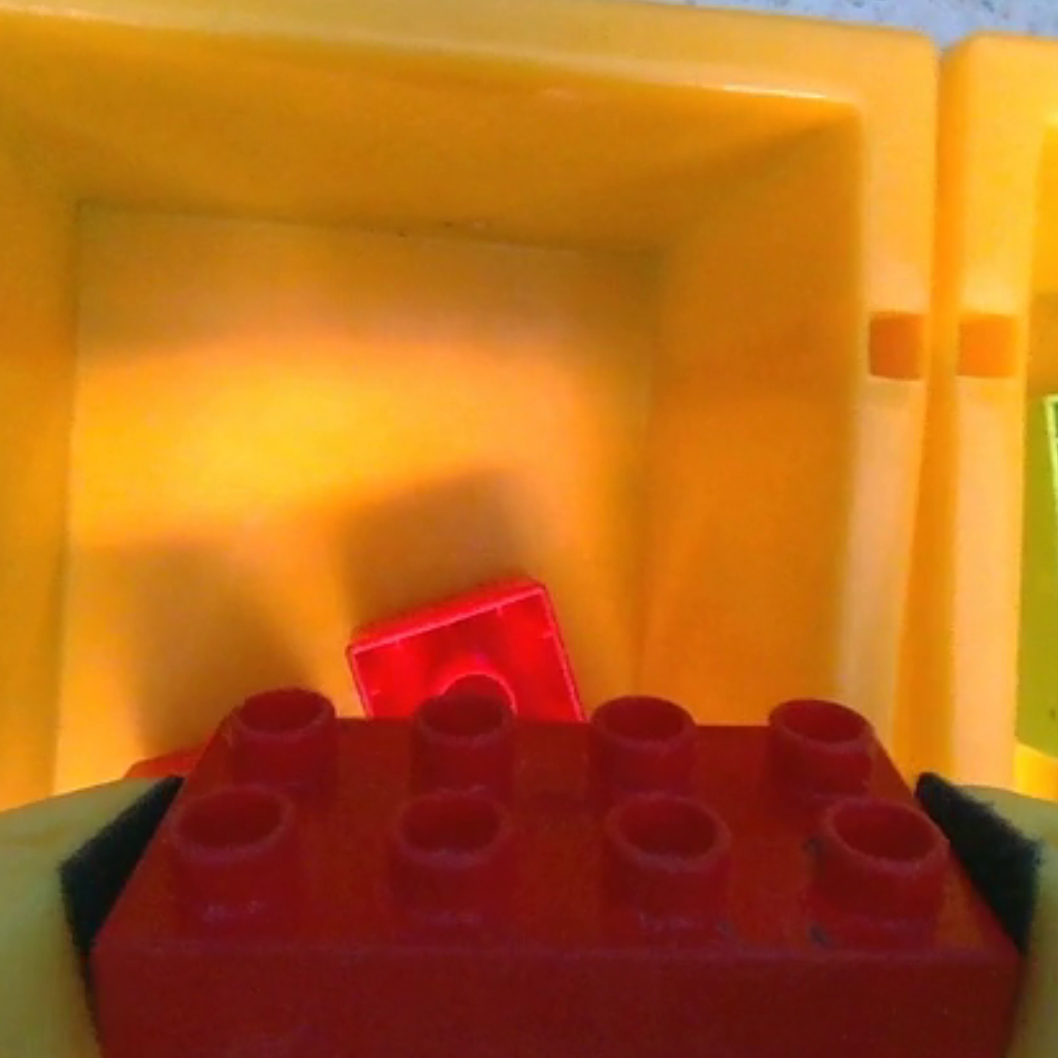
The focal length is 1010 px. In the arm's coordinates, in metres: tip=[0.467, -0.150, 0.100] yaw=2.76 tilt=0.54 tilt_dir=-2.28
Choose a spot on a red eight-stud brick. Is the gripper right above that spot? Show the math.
Red eight-stud brick: at (565, 946)
Where the gripper would land: (551, 835)
Offset right in the image ≈ -0.004 m
Offset up in the image ≈ 0.001 m
Image right, in the arm's axes = (cos(yaw), sin(yaw)) = (cos(2.76), sin(2.76)) = (-0.928, 0.372)
Image up, in the arm's axes = (-sin(yaw), cos(yaw)) = (-0.372, -0.928)
Move = offset right × image right + offset up × image up = -0.004 × (-0.928, 0.372) + 0.001 × (-0.372, -0.928) = (0.003, -0.002) m
New position = tip + move = (0.467, -0.150) + (0.003, -0.002) = (0.470, -0.152) m
Distance to move = √(0.003² + (-0.002)²) = 0.004 m
Lined up (within 0.02 m)? 0.004 < 0.02, so yes
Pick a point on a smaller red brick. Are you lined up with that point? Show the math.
Smaller red brick: at (467, 647)
Where the gripper would land: (551, 835)
Offset right in the image ≈ -0.001 m
Offset up in the image ≈ 0.007 m
Image right, in the arm's axes = (cos(yaw), sin(yaw)) = (cos(2.76), sin(2.76)) = (-0.928, 0.372)
Image up, in the arm's axes = (-sin(yaw), cos(yaw)) = (-0.372, -0.928)
Move = offset right × image right + offset up × image up = -0.001 × (-0.928, 0.372) + 0.007 × (-0.372, -0.928) = (-0.002, -0.007) m
New position = tip + move = (0.467, -0.150) + (-0.002, -0.007) = (0.465, -0.157) m
Distance to move = √((-0.002)² + (-0.007)²) = 0.007 m
Lined up (within 0.02 m)? 0.007 < 0.02, so yes
